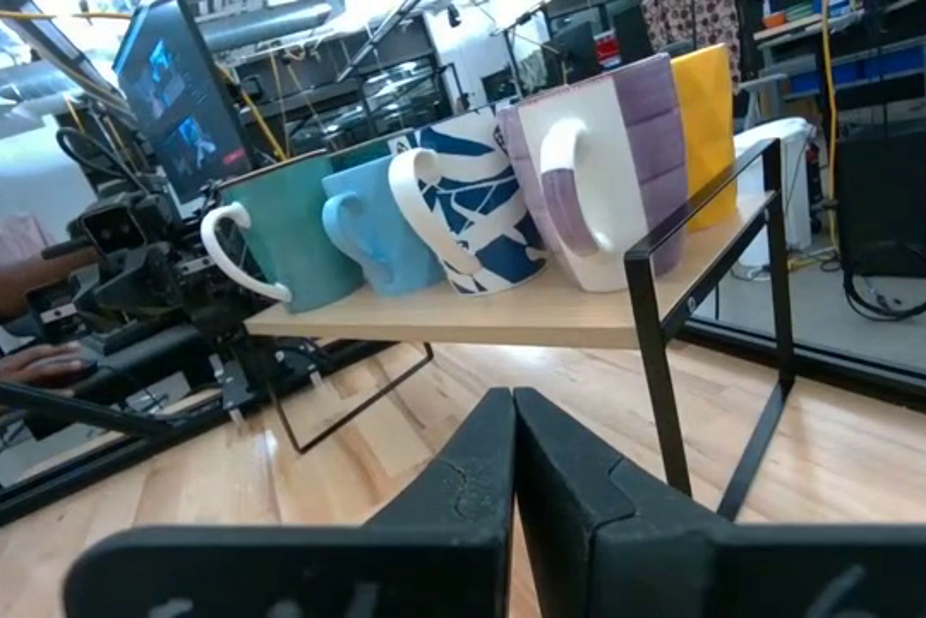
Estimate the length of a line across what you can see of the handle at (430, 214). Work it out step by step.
Physical size ≈ 7.6 cm
Opposite edges: (405, 151), (451, 266)
Size in the image = √((451 - 405)² + (266 - 151)²) = 124 px
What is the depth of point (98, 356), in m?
0.995
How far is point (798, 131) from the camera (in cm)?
241.5
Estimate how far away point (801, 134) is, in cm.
242.9
